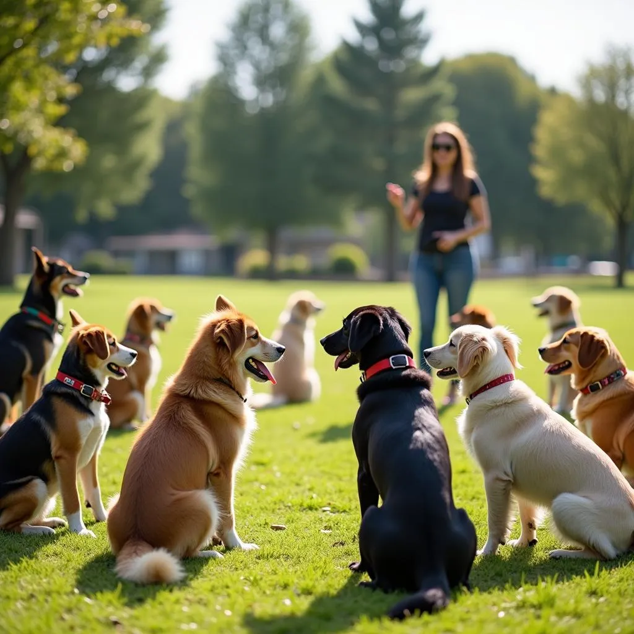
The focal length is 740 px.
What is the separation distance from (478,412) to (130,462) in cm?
240

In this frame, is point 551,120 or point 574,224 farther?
point 574,224

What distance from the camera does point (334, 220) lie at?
5806 centimetres

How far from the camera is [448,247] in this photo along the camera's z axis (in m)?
9.48

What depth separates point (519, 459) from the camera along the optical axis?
5.02m

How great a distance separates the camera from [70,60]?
62.9ft

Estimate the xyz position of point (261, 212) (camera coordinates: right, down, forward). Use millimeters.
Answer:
(-4188, -7884, 56188)

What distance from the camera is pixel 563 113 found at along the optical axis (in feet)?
156

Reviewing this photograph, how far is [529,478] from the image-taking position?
5.00 meters

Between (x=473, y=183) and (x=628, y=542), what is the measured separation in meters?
5.90

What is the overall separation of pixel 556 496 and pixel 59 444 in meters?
3.57

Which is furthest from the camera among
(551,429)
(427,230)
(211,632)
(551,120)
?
(551,120)

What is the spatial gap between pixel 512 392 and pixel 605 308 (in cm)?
2283

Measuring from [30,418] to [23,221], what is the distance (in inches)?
1985

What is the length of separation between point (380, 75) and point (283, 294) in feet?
87.1

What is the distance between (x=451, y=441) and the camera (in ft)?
28.8

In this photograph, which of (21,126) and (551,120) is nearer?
(21,126)

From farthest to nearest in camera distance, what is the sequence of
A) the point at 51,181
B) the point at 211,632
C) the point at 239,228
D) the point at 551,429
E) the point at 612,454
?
the point at 239,228
the point at 51,181
the point at 612,454
the point at 551,429
the point at 211,632

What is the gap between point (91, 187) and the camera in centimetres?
4025

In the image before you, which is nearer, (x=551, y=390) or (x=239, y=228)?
(x=551, y=390)

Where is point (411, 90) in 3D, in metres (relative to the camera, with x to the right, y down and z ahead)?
(7.05, -16.90, 55.53)

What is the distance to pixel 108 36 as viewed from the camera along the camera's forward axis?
1966 cm

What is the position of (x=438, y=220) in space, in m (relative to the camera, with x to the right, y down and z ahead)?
(1.60, -1.27, 9.79)
